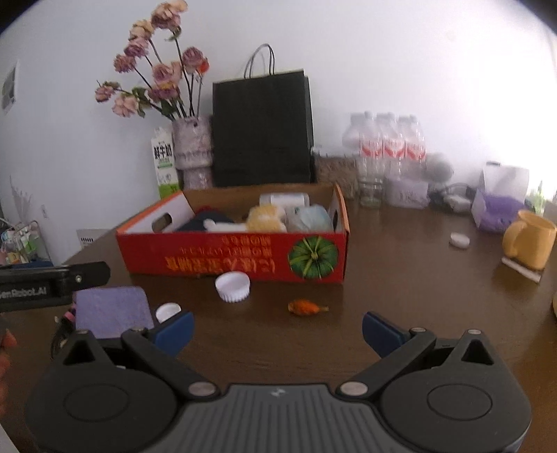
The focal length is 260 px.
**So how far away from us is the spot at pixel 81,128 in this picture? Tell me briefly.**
The spot at pixel 81,128 sits about 80 centimeters away.

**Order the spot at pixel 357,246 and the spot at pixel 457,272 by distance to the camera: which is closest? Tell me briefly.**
The spot at pixel 457,272 sits closer.

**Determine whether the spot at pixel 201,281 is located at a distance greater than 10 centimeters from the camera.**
Yes

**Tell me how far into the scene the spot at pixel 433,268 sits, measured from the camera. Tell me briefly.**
It's roughly 33 centimeters from the lens.

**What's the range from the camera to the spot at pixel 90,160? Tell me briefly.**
It's about 87 centimeters away.

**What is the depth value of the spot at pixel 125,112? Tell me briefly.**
Approximately 52 centimeters.

